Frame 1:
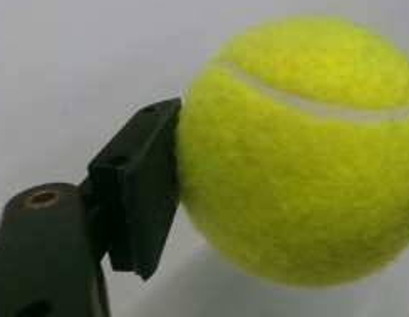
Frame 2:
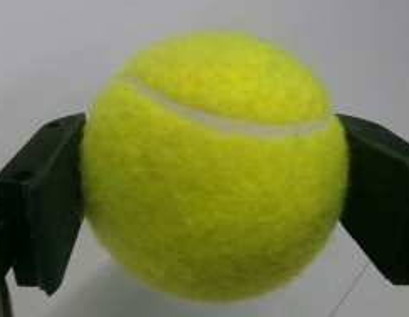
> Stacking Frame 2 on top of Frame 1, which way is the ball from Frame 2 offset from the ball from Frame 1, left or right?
Left
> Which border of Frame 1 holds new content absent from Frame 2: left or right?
Left
